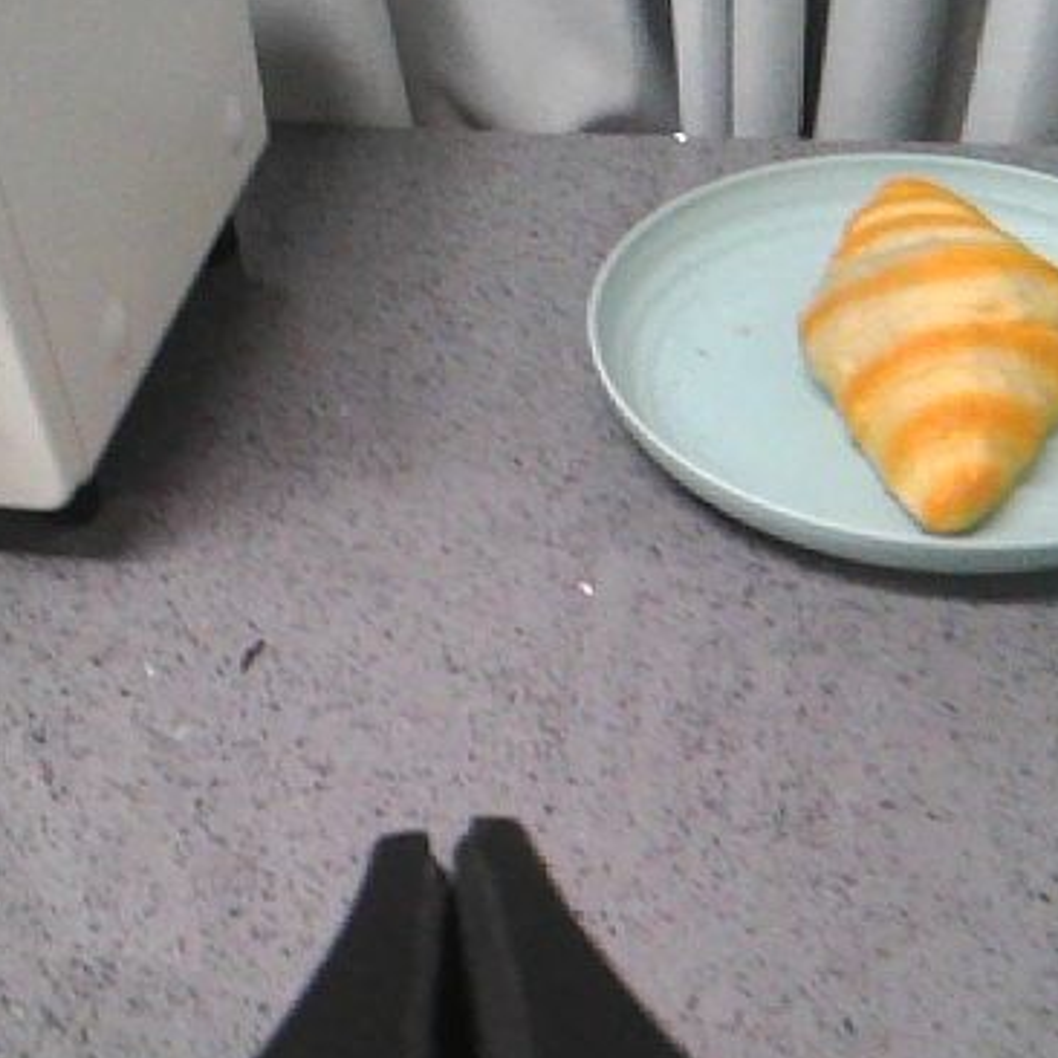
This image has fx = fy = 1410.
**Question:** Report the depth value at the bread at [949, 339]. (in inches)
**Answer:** ~15.7 in

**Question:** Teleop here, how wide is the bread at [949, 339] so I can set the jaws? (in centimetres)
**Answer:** ~8.2 cm

